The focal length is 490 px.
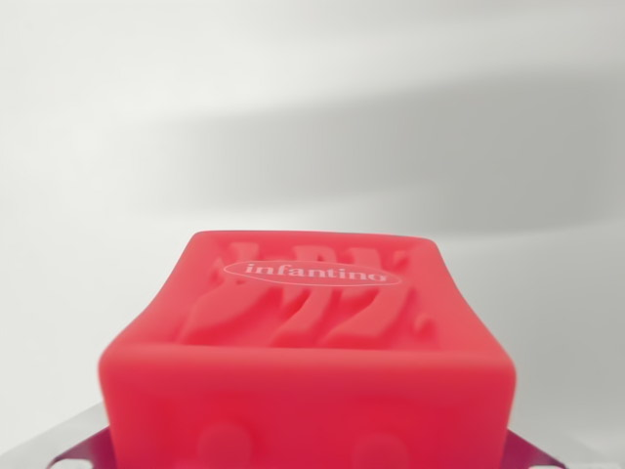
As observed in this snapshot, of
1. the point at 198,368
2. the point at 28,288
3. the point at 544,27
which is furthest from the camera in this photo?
the point at 28,288

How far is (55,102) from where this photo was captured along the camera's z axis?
0.719ft

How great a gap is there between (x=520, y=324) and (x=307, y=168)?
0.132 m

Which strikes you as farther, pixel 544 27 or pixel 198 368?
pixel 544 27

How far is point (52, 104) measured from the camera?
0.720ft

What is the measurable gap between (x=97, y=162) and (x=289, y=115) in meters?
0.091

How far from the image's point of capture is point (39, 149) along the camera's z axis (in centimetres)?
22.5

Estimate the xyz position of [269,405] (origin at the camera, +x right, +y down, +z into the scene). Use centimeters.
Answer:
(-0.7, 2.3, 6.9)

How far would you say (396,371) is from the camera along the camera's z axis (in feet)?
0.226

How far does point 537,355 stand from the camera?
25.4 cm

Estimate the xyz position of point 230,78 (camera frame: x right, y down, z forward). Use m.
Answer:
(-0.039, -0.069, 0.216)

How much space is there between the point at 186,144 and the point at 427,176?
11.1cm

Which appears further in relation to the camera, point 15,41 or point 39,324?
point 39,324

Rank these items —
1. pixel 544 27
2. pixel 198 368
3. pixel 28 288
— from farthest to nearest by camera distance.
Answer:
pixel 28 288, pixel 544 27, pixel 198 368

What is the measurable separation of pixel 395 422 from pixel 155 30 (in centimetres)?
19.7

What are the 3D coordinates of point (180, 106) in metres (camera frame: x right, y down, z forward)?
(-0.062, -0.057, 0.220)

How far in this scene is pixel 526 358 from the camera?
0.255 m

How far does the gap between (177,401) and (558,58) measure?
0.213m

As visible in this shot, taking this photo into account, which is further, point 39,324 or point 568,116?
point 39,324

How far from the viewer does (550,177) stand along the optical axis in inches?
8.97

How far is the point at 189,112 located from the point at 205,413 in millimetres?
176

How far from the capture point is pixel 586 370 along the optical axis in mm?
257

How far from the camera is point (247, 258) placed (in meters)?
0.096
